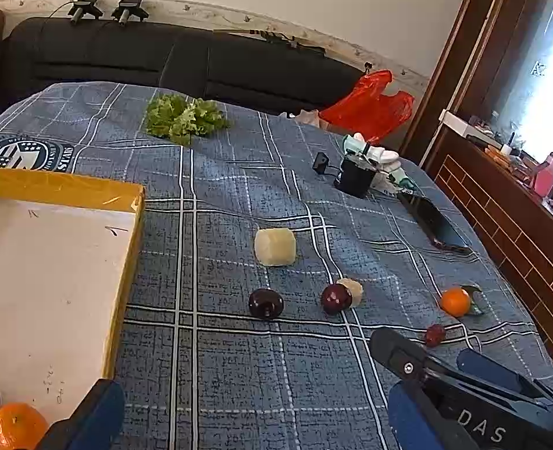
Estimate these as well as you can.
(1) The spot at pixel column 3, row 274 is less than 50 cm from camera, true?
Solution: Yes.
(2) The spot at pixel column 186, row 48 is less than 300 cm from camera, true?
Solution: Yes.
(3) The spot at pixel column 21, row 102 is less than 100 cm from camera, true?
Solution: Yes.
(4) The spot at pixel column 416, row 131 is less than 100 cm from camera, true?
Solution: No.
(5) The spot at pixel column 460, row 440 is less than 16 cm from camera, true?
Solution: Yes.
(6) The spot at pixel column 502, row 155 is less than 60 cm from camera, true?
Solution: No.
